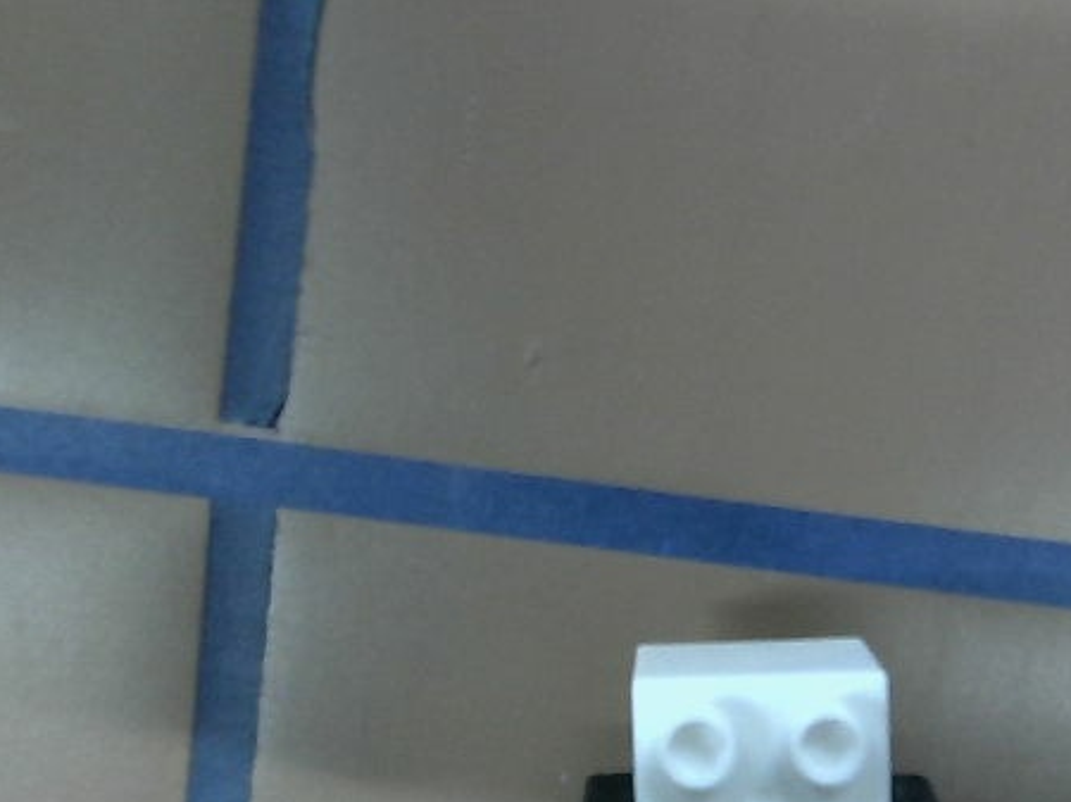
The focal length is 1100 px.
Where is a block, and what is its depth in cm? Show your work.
Pixel: (762, 765)
Edges: (637, 787), (889, 778)
Size in the image = √((889 - 637)² + (787 - 778)²) = 252 px
True size ≈ 3.1 cm
Depth = focal length × true size / size in the image = 1100 × 3.1 / 252 = 13.5 cm
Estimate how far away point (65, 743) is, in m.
0.171
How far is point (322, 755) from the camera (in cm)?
17.2
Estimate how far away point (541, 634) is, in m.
0.171
